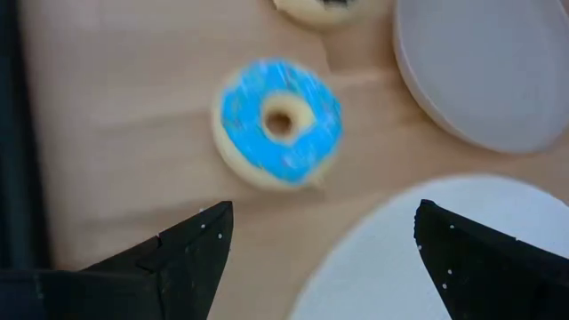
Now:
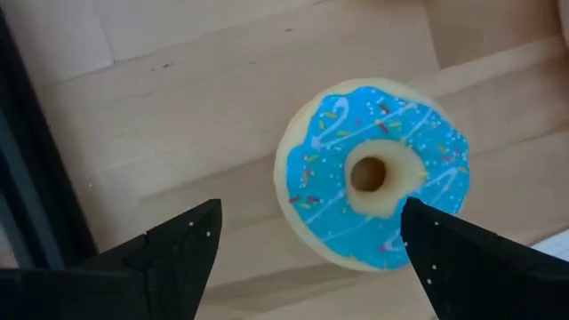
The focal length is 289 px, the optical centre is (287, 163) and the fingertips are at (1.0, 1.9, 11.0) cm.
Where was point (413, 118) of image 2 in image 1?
[308, 84]
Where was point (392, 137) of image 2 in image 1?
[293, 91]
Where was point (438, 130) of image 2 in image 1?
[321, 94]
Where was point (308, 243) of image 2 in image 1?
[230, 156]
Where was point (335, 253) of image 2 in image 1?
[250, 164]
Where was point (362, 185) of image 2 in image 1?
[275, 131]
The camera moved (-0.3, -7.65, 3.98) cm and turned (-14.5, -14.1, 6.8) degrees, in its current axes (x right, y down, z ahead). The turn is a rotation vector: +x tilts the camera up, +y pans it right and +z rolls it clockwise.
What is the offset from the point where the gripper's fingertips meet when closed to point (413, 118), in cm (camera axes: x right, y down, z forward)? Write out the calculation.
Same point in image 1: (308, 84)
Lens distortion: small
Corrected for the turn = (308, 84) rotated by (14.5, 14.1, -6.8) degrees = (373, -16)
Disparity in y = -16 − 118 = -134 px
Pixels from centre = -16 − 163 = -179 px
Depth = (focal length × move down − pixels from centre × move ahead) / disparity = (289 × (-7.65) − (-179) × 3.98) / (-134) = (-2210.85 − (-712.42)) / (-134) = -1498.43 / (-134) = 11.2 cm
Right of the camera = (x − centre x) × depth / focal length = (413 − 287) × 11.2 / 289 = 4.9 cm
Down from the camera = (y − centre y) × depth / focal length = (118 − 163) × 11.2 / 289 = -1.7 cm
Offset = (right, down, depth) − fingertips = (4.9, -1.7, 11.2) − (1.0, 1.9, 11.0) = (3.9, -3.6, 0.2) cm
Would the fingertips close on that exact spot? no
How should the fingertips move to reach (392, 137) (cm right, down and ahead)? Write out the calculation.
Same point in image 1: (293, 91)
Lens distortion: small
Corrected for the turn = (293, 91) rotated by (14.5, 14.1, -6.8) degrees = (356, -3)
Disparity in y = -3 − 137 = -140 px
Pixels from centre = -3 − 163 = -166 px
Depth = (focal length × move down − pixels from centre × move ahead) / disparity = (289 × (-7.65) − (-166) × 3.98) / (-140) = (-2210.85 − (-660.68)) / (-140) = -1550.17 / (-140) = 11.1 cm
Right of the camera = (x − centre x) × depth / focal length = (392 − 287) × 11.1 / 289 = 4.0 cm
Down from the camera = (y − centre y) × depth / focal length = (137 − 163) × 11.1 / 289 = -1.0 cm
Offset = (right, down, depth) − fingertips = (4.0, -1.0, 11.1) − (1.0, 1.9, 11.0) = (3.0, -2.9, 0.1) cm
Would the fingertips close on that exact spot? no
